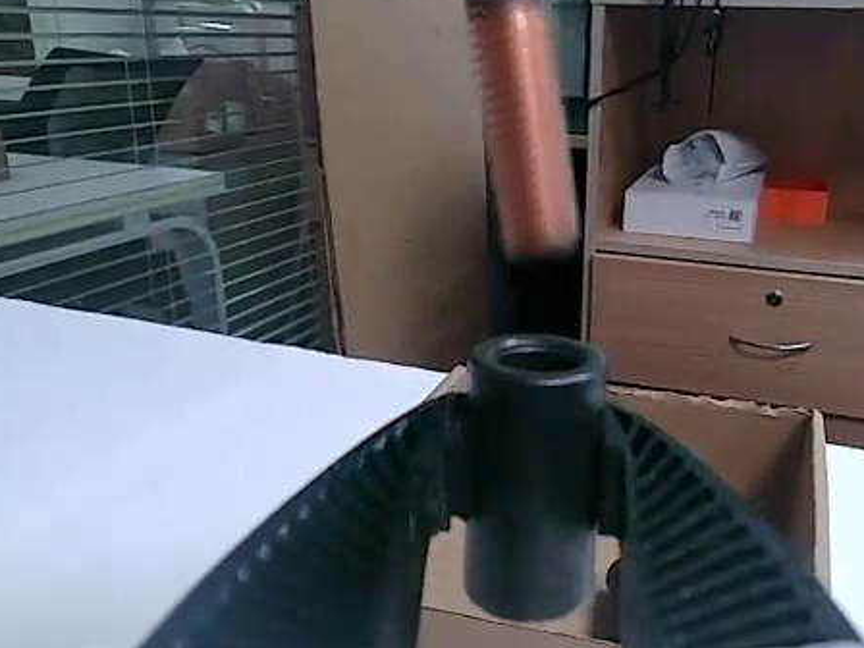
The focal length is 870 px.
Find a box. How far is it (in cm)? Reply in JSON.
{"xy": [708, 213], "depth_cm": 100.3}
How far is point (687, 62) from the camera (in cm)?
112.6
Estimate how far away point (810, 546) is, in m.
0.249
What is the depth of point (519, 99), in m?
0.097
